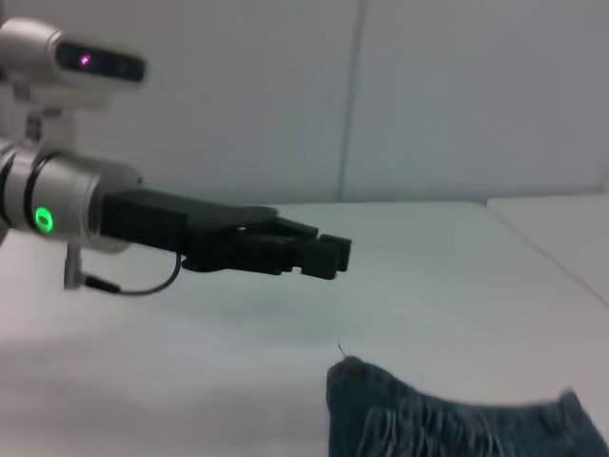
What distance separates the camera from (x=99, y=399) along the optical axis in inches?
15.65

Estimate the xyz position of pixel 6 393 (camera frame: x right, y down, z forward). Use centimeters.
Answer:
(-21.5, 11.5, 41.0)

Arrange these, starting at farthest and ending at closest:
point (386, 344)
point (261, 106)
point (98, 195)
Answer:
point (261, 106) → point (386, 344) → point (98, 195)

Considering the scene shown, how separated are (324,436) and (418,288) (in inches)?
8.34

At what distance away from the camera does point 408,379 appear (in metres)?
0.423

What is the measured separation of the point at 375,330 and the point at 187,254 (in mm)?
214

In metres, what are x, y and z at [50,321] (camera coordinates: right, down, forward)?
(-0.218, 0.077, 0.488)

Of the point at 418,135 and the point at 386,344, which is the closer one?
the point at 386,344

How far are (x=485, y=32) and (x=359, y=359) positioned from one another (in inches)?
18.05

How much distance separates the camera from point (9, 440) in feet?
1.202

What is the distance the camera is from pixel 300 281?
0.551 m

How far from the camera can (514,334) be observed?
18.95 inches

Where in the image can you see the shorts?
(457, 423)

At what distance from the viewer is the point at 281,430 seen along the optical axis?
0.373 metres

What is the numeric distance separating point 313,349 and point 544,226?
38.0cm

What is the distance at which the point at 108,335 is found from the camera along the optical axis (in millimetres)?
468

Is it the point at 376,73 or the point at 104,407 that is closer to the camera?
the point at 104,407

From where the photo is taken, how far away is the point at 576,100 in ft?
2.495
